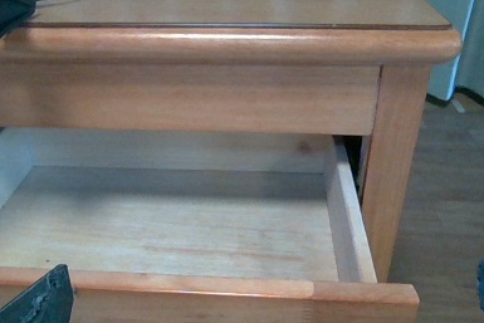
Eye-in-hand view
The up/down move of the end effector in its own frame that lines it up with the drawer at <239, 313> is 6 in down.
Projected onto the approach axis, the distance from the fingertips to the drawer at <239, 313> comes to 5 in.
